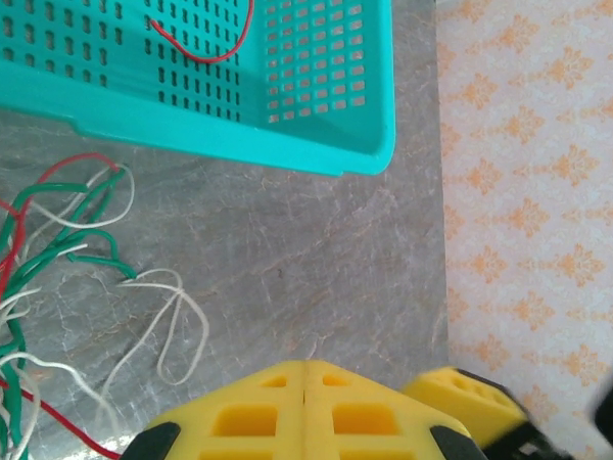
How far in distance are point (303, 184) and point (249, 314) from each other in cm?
12.5

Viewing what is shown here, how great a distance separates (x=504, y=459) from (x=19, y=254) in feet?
0.881

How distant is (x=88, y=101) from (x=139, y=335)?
0.159 metres

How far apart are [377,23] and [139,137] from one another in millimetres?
198

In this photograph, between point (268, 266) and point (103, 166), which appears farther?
point (268, 266)

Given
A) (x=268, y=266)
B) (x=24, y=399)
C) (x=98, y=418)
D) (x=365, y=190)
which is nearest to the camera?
(x=24, y=399)

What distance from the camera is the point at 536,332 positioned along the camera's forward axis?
1.983 ft

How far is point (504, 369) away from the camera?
25.11 inches

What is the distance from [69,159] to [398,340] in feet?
1.314

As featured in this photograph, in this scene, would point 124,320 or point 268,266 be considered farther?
point 268,266

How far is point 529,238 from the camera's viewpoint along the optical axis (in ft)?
2.007

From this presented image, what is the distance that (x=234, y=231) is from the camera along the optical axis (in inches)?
11.69

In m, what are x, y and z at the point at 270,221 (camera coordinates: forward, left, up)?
(0.326, 0.029, 0.007)

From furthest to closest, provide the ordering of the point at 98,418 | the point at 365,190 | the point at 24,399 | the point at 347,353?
1. the point at 365,190
2. the point at 347,353
3. the point at 98,418
4. the point at 24,399

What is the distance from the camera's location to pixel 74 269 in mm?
212

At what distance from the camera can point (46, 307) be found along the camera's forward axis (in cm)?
20.1

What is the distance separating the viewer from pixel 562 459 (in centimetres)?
19.9

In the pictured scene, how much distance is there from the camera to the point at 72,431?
0.207 m

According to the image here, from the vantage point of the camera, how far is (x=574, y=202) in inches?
22.62

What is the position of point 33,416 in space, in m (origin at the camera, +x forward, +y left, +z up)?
(0.194, 0.136, -0.092)

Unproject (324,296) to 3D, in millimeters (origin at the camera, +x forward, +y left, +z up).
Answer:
(376, -17, -63)

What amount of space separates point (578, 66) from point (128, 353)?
669 mm

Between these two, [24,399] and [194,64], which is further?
[194,64]
